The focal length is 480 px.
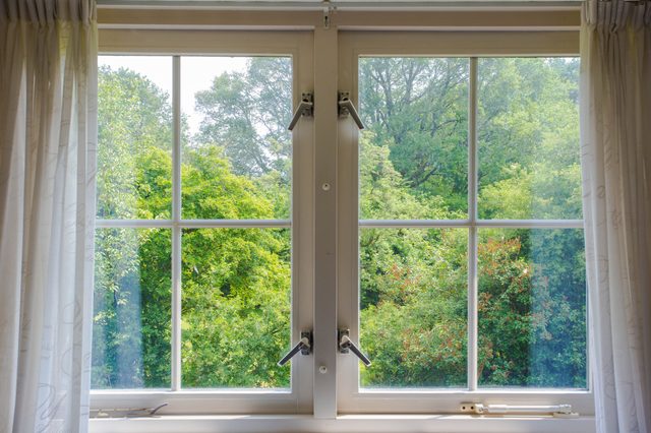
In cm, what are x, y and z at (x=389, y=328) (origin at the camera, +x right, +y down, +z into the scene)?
(19, 33, 141)

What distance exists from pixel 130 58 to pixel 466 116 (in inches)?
39.5

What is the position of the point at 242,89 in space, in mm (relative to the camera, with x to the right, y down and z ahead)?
(-244, -373, 1401)

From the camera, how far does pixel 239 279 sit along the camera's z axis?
1.40 meters

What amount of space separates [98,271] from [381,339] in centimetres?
85

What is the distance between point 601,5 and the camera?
1.24 m

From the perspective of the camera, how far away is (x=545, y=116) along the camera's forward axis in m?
1.41

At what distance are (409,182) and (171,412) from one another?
3.19 ft

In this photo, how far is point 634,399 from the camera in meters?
1.21

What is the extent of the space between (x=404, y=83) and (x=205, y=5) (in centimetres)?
60

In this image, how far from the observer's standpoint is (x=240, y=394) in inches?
54.9

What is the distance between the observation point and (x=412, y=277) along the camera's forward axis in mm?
1410

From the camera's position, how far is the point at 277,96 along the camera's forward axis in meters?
1.40

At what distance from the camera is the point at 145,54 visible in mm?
1385

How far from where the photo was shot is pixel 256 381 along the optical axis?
141 centimetres

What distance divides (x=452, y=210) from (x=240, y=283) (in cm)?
66

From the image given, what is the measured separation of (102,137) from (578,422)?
1.60 m

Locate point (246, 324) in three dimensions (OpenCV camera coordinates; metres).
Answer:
(-0.23, 0.32, 1.40)
